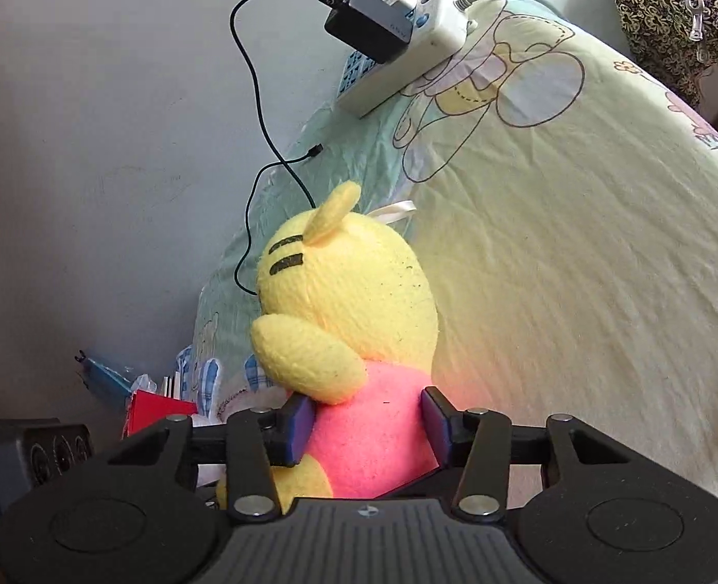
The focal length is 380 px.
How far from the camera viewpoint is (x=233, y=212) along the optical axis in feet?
2.11

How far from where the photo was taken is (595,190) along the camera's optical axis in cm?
14.7

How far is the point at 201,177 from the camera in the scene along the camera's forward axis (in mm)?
578

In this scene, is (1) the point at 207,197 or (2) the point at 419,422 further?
(1) the point at 207,197

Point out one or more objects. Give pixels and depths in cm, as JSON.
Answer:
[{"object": "tiger", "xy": [353, 300], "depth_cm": 13.2}, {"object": "bed sheet", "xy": [574, 274], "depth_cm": 14.8}]

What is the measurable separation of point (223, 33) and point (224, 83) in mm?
78

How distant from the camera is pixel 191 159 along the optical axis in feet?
1.80

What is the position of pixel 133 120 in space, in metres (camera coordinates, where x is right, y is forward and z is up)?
(-0.346, 0.471, 0.262)

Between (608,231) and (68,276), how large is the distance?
944 mm

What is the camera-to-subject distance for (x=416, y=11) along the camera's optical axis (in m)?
0.28

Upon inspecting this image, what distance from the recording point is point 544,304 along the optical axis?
0.16m

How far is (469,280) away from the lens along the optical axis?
0.20 meters

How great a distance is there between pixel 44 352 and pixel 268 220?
0.98 m

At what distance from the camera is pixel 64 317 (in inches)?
31.15

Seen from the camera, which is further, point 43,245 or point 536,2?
point 43,245

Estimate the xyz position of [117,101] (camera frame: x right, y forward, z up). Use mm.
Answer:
(-363, 438, 285)

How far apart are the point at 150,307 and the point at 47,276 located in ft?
0.92

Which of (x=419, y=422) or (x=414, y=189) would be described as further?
(x=414, y=189)
